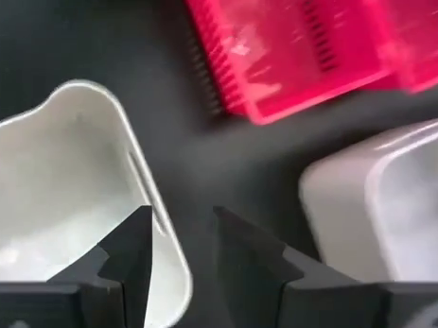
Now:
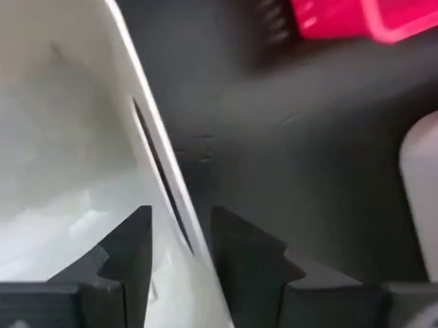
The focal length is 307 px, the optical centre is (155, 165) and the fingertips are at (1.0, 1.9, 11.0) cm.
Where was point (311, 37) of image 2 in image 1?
[234, 113]
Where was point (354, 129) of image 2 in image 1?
[267, 172]
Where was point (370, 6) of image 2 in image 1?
[250, 103]
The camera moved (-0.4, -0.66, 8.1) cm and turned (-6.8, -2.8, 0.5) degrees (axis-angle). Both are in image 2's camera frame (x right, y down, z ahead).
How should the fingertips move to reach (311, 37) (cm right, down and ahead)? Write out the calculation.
Match in image 1: (234, 113)
Lens distortion: small
Without the rotation = (234, 113) rotated by (6.8, 2.8, -0.5) degrees = (252, 73)
Parallax in x = 252 - 311 = -59 px
Pixels from centre = 252 - 155 = 97 px
Depth = (focal length · move right - pixels from centre · move ahead) / parallax = (307 · (-0.4) - 97 · 8.1) / (-59) = (-122.8 - 785.7) / (-59) = -908.5 / (-59) = 15.4 cm
Right of the camera = (x - centre x) · depth / focal length = (311 - 155) · 15.4 / 307 = 7.8 cm
Down from the camera = (y - centre y) · depth / focal length = (37 - 165) · 15.4 / 307 = -6.4 cm
From the fingertips = (right, down, depth) - fingertips = (7.8, -6.4, 15.4) - (1.0, 1.9, 11.0) = (6.8, -8.3, 4.4) cm
Would the fingertips close on that exact spot? no
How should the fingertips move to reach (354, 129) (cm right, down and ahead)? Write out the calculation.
Match in image 1: (267, 172)
Lens distortion: small
Without the rotation = (267, 172) rotated by (6.8, 2.8, -0.5) degrees = (285, 134)
Parallax in x = 285 - 354 = -69 px
Pixels from centre = 285 - 155 = 130 px
Depth = (focal length · move right - pixels from centre · move ahead) / parallax = (307 · (-0.4) - 130 · 8.1) / (-69) = (-122.8 - 1053) / (-69) = -1175.8 / (-69) = 17.0 cm
Right of the camera ≈ 11.2 cm
Down from the camera ≈ -2.0 cm
From the fingertips = (right, down, depth) - fingertips = (11.2, -2.0, 17.0) - (1.0, 1.9, 11.0) = (10.2, -3.9, 6.0) cm
Would the fingertips close on that exact spot? no
